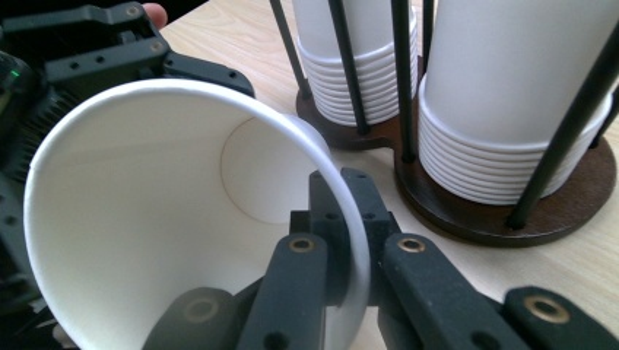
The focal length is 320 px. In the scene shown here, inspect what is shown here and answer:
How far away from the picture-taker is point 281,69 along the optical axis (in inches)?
12.07

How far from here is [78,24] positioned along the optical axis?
0.128m

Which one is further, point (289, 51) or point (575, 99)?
point (289, 51)

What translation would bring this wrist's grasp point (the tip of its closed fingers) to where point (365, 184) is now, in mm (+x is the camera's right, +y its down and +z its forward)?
(8, -4, -17)

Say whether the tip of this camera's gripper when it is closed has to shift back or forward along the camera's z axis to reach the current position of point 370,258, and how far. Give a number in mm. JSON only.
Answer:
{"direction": "back", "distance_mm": 35}

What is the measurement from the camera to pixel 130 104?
8.0cm

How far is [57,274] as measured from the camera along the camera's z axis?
8.6 cm

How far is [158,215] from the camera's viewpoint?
11.5 centimetres

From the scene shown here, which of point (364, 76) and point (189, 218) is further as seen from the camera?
point (364, 76)

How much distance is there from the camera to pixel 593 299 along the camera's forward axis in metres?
0.135

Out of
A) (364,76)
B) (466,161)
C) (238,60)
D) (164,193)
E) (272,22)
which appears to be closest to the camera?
(164,193)

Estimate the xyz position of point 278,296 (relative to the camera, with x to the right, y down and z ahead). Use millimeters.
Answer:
(-5, 21, 54)

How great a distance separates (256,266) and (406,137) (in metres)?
0.103

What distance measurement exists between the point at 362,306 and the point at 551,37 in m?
0.098

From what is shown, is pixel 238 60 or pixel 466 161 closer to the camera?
pixel 466 161

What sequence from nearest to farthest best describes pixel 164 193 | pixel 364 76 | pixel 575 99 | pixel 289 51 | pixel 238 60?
pixel 575 99, pixel 164 193, pixel 364 76, pixel 289 51, pixel 238 60

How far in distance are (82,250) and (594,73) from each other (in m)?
0.154

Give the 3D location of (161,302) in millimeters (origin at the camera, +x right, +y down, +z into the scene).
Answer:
(-49, 43, 105)

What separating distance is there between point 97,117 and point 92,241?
39mm

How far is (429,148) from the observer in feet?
0.529

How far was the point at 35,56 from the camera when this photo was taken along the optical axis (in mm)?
130

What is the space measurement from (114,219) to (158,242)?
20mm

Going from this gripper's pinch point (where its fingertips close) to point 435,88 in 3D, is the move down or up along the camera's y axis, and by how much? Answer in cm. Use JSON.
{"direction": "up", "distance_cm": 4.4}

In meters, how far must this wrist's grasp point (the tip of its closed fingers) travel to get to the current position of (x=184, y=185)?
0.060

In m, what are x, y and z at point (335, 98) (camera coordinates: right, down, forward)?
(0.017, -0.049, 0.204)

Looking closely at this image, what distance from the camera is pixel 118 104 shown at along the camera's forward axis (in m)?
0.077

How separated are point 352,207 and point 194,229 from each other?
84mm
